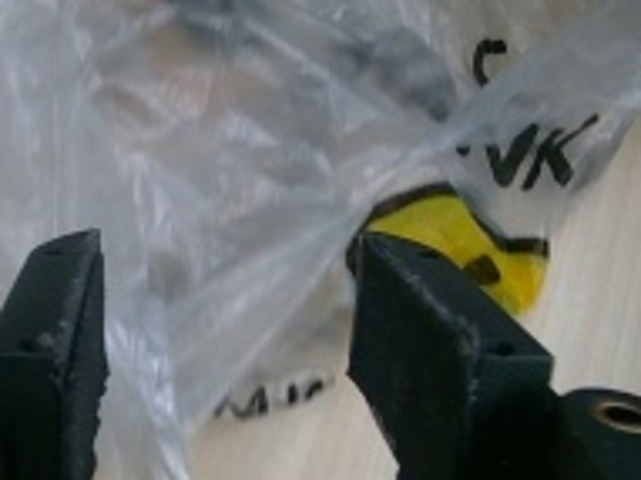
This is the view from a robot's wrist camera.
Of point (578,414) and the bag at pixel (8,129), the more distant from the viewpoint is the bag at pixel (8,129).
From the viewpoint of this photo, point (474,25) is 29.3 cm away.
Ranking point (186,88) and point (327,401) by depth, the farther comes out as point (327,401).
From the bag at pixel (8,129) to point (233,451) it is 10.9 cm.
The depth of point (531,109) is 25.5 cm.
